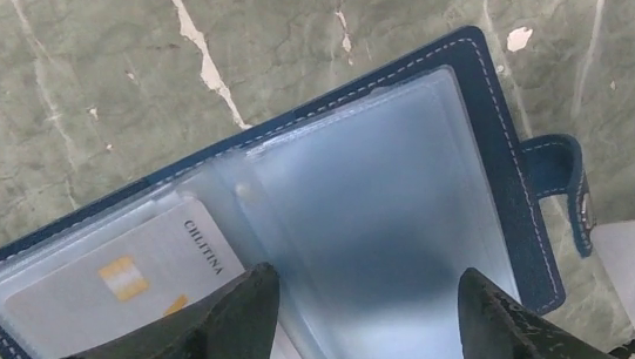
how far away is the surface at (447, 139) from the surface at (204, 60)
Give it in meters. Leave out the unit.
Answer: 0.07
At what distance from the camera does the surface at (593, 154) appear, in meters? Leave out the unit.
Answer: 0.16
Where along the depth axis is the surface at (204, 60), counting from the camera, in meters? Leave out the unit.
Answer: 0.14
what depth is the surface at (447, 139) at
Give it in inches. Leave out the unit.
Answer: 5
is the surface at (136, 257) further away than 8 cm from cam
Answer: Yes
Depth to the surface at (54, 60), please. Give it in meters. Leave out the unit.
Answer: 0.13
